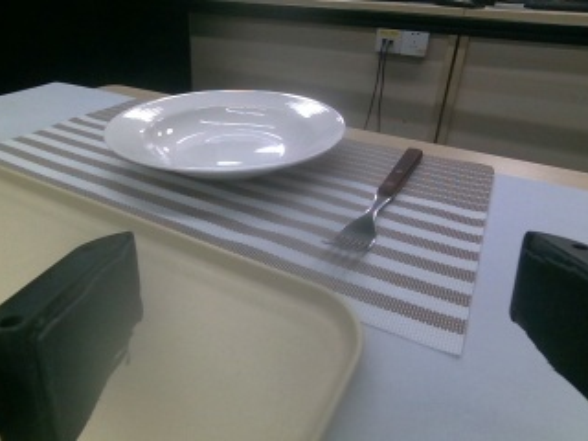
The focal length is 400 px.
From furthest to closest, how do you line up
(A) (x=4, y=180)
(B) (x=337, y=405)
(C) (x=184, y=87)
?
(C) (x=184, y=87), (A) (x=4, y=180), (B) (x=337, y=405)

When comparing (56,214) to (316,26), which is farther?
(316,26)

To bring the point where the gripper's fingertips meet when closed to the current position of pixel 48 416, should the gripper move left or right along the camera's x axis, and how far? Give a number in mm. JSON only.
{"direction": "left", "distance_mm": 44}

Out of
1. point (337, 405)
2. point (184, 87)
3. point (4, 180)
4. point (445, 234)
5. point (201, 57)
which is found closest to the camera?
point (337, 405)

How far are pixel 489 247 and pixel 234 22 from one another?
1.519 meters

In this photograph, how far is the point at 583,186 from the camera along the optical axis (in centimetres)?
38.5

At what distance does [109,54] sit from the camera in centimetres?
102.4

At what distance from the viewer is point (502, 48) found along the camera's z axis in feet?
4.039

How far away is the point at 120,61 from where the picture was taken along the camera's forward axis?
41.95 inches

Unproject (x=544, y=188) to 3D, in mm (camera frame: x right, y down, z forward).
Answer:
(212, -27, 338)

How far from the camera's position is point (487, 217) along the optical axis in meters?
0.295

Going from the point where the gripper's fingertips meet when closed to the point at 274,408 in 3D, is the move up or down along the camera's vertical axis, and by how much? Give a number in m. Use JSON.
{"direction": "down", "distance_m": 0.067}

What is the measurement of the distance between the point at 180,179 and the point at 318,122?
139 millimetres

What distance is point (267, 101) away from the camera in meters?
0.430

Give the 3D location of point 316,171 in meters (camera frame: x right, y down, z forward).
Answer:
(0.020, -0.043, 0.355)

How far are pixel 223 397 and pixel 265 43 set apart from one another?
1543 millimetres

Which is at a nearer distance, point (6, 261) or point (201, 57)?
point (6, 261)

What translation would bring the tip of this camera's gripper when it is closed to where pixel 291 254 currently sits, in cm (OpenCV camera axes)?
(-0.9, 1.3, 13.8)

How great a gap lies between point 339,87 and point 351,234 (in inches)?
51.88

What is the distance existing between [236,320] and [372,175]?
201mm

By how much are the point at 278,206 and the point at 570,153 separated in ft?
4.366

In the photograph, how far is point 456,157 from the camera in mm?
444

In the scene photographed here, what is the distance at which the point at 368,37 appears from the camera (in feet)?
4.484

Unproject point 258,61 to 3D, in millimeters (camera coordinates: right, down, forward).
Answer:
(-140, -620, 1553)

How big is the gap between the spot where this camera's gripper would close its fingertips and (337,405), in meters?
0.076

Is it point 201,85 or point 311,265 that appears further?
point 201,85

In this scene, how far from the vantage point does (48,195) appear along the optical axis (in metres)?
0.293
